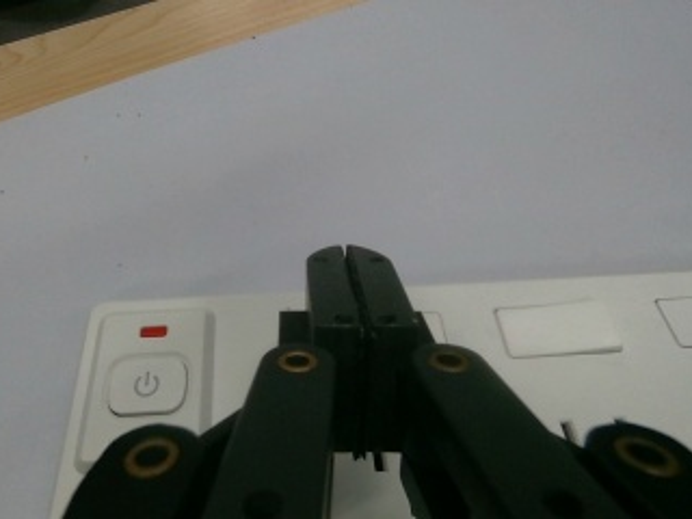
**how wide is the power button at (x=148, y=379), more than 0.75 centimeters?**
Yes.

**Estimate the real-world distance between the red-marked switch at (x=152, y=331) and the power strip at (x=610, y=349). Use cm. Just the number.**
11.4

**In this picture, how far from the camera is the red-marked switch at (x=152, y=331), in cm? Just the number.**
11.6

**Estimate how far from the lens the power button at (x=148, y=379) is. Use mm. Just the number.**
109

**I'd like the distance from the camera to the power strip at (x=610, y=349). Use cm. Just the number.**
11.7

